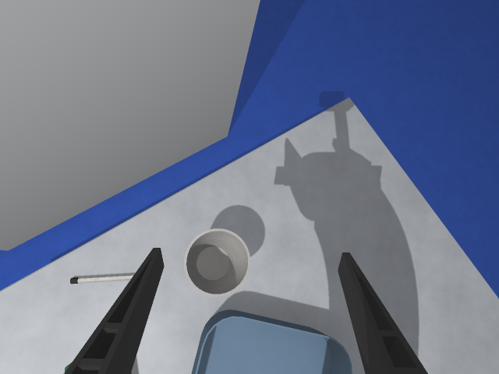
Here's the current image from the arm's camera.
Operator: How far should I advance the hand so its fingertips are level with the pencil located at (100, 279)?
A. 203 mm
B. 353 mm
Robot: A.
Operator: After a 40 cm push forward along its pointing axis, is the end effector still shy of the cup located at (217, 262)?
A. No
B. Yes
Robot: A.
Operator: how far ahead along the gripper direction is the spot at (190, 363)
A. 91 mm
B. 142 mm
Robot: B.
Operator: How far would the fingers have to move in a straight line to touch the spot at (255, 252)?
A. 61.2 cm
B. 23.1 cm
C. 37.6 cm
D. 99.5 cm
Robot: C.
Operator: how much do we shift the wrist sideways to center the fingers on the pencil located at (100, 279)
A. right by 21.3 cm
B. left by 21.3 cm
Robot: B.
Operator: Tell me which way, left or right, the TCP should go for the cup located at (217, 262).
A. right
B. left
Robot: B.
